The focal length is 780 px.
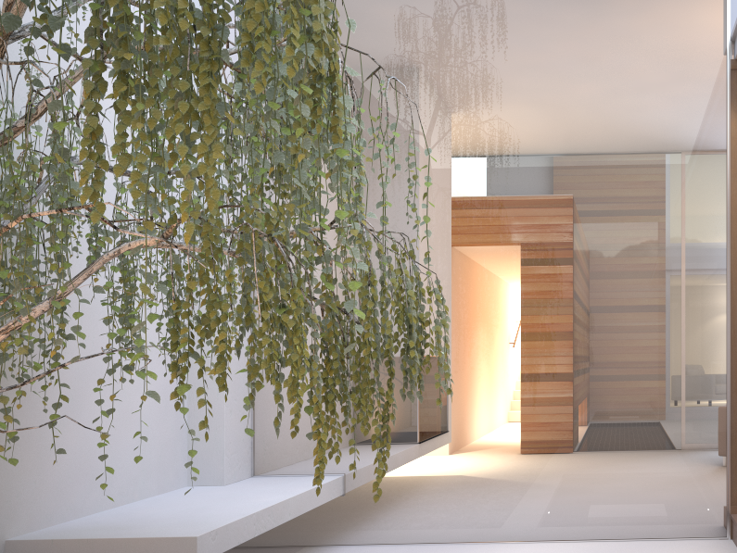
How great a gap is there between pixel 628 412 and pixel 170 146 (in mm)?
2885

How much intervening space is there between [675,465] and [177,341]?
2840 millimetres

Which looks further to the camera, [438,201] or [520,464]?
[438,201]

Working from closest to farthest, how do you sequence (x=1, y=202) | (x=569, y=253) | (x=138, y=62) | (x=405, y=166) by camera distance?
1. (x=1, y=202)
2. (x=138, y=62)
3. (x=569, y=253)
4. (x=405, y=166)

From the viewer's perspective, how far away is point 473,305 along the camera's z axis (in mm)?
4275

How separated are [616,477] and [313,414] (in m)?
2.33

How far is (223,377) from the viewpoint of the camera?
1.93 m

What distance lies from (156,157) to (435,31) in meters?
2.89

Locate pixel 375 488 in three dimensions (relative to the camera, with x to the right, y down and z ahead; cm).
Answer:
(2, 60, 228)

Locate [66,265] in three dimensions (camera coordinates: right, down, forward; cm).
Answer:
(-60, -1, 193)

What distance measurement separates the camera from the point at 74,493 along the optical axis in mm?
3577

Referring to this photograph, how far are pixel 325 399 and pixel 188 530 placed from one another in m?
1.18

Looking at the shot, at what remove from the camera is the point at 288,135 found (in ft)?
6.47

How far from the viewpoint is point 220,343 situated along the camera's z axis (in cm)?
195

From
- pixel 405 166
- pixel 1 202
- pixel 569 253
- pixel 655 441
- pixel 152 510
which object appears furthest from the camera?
pixel 405 166

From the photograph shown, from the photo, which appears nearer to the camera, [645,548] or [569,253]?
[645,548]

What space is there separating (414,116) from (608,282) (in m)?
1.40

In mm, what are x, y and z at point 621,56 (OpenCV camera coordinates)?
(1306, -1205, 4172)

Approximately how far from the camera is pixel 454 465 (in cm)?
422

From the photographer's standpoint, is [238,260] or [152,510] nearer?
[238,260]

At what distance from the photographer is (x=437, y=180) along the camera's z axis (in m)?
4.41

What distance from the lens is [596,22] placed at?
423 centimetres

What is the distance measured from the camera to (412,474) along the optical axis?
428 centimetres
